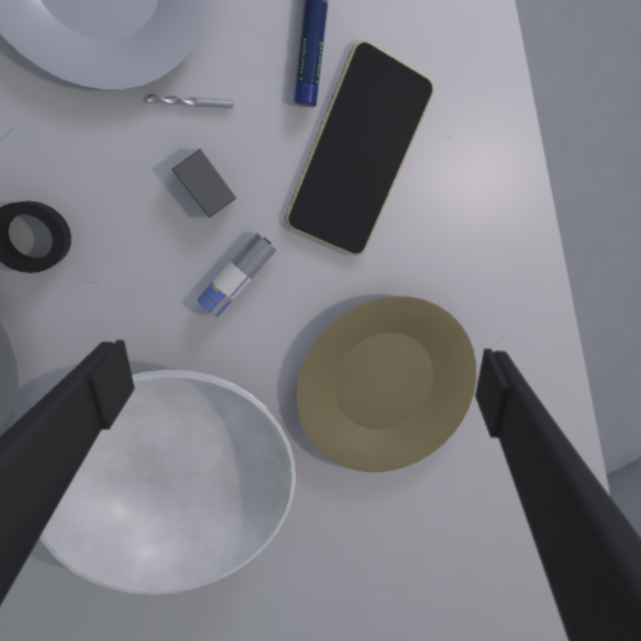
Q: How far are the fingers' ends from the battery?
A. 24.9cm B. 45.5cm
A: A.
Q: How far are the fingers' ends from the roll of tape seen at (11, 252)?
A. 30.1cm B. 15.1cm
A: A.
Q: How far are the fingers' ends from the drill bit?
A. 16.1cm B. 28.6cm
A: B.
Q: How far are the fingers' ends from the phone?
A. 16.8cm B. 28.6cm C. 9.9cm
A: B.
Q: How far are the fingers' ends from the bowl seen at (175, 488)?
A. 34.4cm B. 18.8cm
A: A.
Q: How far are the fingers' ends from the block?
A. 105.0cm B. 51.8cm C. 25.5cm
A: C.
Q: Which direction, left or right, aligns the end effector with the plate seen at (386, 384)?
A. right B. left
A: A.
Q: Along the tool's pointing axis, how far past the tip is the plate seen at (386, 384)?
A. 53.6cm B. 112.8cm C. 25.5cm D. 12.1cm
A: C.
